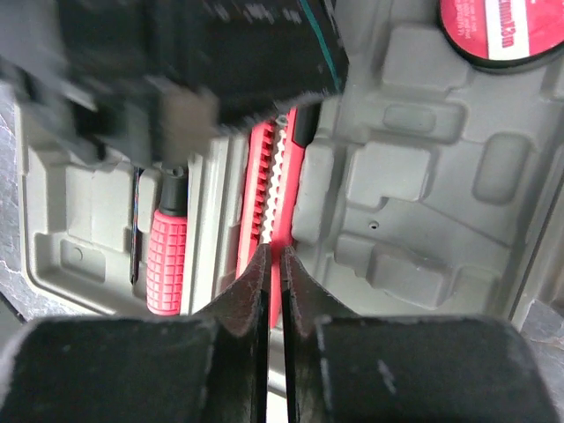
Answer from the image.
depth reading for the red screwdriver handle @ (x=163, y=260)	16.5 centimeters
point-to-point distance the point at (x=389, y=195)–the point at (x=426, y=98)	3.7 centimeters
